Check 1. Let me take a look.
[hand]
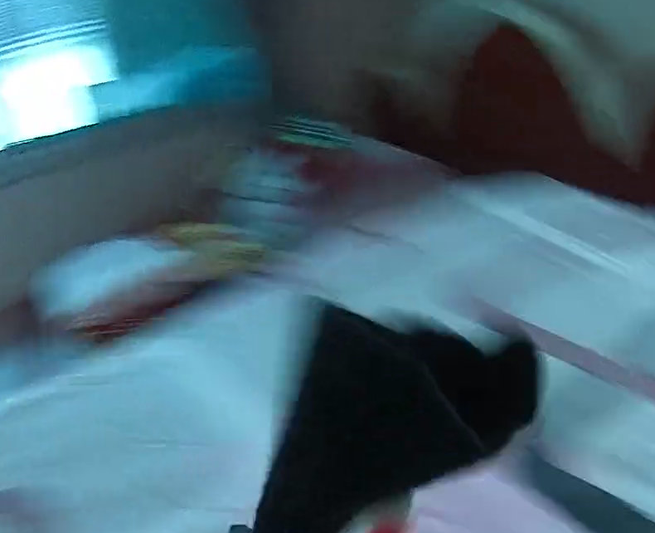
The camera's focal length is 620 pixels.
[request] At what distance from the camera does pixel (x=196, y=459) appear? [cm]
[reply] About 33.5 centimeters
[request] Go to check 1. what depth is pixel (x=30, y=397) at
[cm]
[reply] About 44.8 centimeters
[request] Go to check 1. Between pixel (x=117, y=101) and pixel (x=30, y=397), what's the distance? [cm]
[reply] About 171.2 centimeters
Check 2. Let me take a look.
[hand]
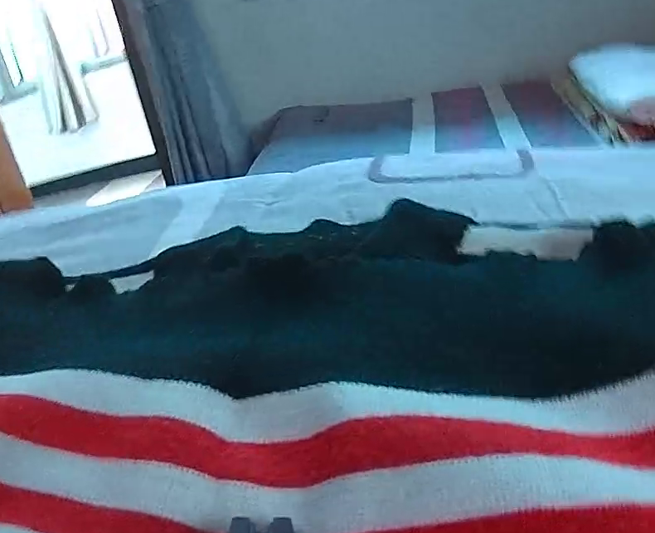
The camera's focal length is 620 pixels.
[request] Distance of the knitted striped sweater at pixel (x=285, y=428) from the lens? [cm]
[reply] About 17.5 centimeters
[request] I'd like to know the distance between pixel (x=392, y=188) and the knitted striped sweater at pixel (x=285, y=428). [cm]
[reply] About 22.9 centimeters
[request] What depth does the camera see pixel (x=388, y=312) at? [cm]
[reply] About 23.2 centimeters
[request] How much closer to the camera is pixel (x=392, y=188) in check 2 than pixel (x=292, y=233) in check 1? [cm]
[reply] 110.2 centimeters
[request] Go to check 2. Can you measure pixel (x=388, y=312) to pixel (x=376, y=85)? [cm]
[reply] About 165.0 centimeters
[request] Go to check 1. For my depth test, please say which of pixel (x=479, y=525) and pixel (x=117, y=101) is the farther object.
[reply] Pixel (x=117, y=101)
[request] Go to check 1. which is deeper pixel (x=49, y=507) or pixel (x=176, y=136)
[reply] Pixel (x=176, y=136)
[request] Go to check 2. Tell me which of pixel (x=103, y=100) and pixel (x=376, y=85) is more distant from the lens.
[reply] Pixel (x=103, y=100)
